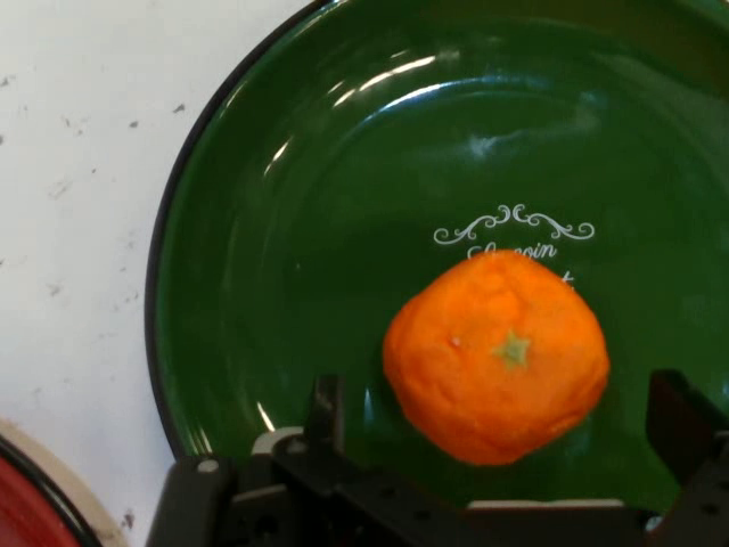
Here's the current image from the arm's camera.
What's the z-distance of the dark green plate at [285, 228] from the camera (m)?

0.242 metres

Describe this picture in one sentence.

An orange mandarin, possibly a toy, sits on a shiny green plate with a dark rim, with a black gripper at the bottom and part of a red dish in the corner.

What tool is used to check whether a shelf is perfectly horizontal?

A spirit level

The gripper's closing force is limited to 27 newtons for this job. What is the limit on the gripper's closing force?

27 newtons

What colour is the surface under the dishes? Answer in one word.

White

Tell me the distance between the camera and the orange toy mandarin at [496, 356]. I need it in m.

0.185 metres

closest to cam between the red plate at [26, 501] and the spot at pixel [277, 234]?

the red plate at [26, 501]

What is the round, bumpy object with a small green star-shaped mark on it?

A mandarin, possibly a toy

